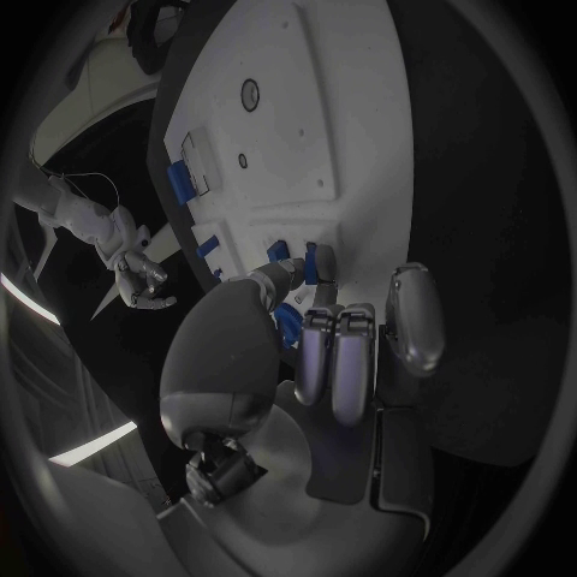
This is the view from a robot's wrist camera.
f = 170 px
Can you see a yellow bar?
No
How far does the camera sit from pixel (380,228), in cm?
9.8 cm
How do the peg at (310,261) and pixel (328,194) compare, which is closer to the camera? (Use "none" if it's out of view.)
Pixel (328,194)
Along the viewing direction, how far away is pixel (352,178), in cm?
9.2 cm
